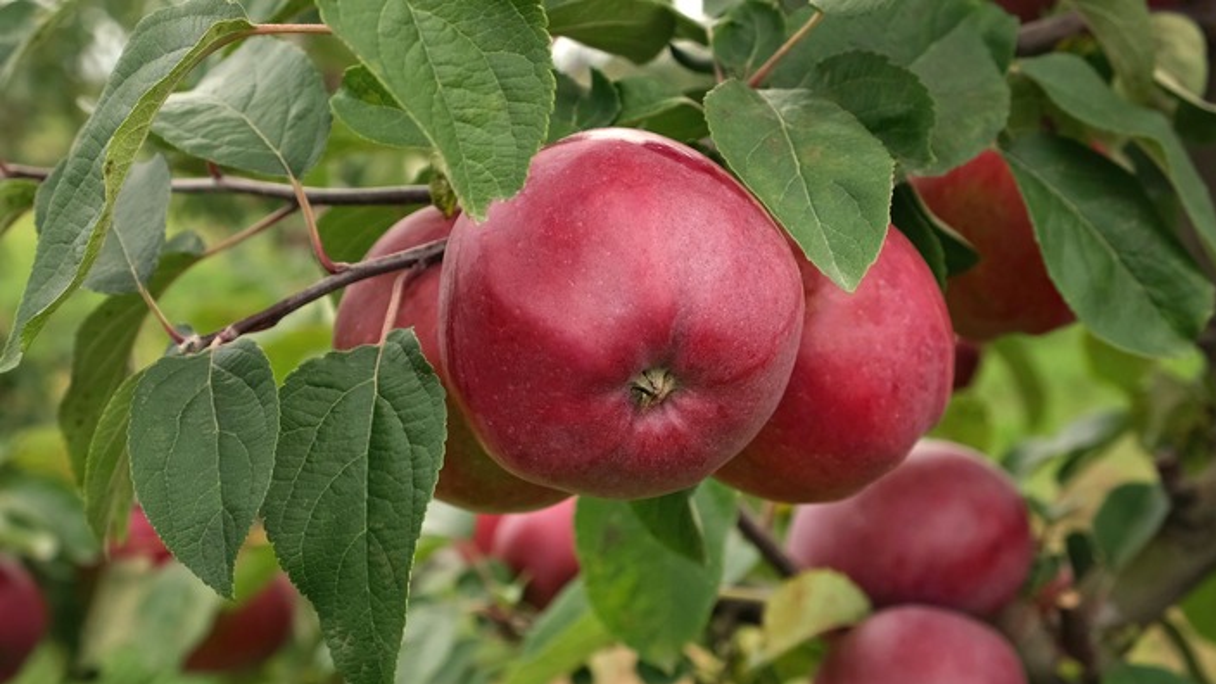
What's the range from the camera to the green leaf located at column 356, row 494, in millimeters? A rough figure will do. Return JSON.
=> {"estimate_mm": 503}
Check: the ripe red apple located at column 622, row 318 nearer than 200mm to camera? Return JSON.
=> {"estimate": false}
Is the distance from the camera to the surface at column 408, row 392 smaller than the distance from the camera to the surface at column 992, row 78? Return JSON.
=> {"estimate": true}
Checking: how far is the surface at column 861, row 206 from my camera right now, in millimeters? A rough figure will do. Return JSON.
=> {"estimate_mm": 515}
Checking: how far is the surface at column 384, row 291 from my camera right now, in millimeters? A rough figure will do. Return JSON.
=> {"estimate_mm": 557}
